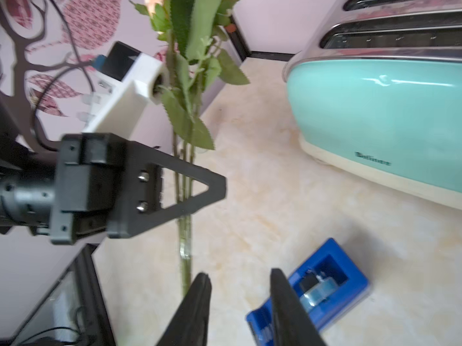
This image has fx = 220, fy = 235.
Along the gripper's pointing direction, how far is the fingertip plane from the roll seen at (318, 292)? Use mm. 92
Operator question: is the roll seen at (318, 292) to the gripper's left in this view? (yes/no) no
